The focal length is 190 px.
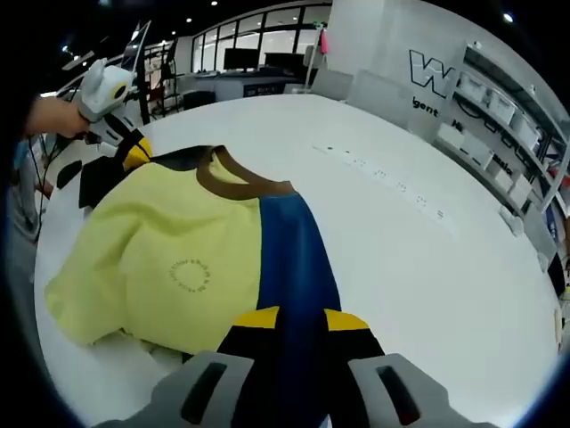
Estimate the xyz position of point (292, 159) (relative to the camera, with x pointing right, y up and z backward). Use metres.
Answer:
(-0.004, 0.098, -0.278)

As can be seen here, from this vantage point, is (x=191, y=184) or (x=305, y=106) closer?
(x=191, y=184)

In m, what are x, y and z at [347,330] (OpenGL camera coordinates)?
(0.026, -0.054, -0.082)

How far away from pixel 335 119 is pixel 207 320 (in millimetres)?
570

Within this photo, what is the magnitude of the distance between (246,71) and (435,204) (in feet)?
8.940

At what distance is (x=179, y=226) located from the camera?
15.3 cm

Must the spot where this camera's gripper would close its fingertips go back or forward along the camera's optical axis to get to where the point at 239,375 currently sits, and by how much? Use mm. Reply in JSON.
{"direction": "back", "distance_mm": 82}

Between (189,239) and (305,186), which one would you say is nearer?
(189,239)

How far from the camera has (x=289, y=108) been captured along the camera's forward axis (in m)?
0.518

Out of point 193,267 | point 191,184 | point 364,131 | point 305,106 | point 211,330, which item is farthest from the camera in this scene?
point 305,106

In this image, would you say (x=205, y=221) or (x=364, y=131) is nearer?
(x=205, y=221)

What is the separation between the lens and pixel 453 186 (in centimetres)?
35.6

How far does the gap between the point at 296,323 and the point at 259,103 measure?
635 millimetres

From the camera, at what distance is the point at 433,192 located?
29.9 centimetres

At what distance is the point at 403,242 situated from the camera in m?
0.193

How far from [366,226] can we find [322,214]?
5.2 centimetres

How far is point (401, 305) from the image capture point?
5.50 inches

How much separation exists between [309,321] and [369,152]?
13.89 inches

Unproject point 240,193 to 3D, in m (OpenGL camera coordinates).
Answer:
(-0.057, 0.031, -0.192)

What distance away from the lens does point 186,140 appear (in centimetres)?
29.7

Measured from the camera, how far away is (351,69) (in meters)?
1.622

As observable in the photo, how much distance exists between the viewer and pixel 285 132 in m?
0.355

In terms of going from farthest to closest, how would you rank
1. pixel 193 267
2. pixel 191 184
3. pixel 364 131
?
pixel 364 131, pixel 191 184, pixel 193 267

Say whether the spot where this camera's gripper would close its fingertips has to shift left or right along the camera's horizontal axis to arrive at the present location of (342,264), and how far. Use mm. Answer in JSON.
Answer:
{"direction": "right", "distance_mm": 31}

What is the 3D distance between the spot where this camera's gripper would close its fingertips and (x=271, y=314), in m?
0.041

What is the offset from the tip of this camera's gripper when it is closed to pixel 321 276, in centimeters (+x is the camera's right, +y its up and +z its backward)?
(0.8, 1.5, -1.0)

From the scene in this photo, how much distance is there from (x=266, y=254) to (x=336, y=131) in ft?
1.245
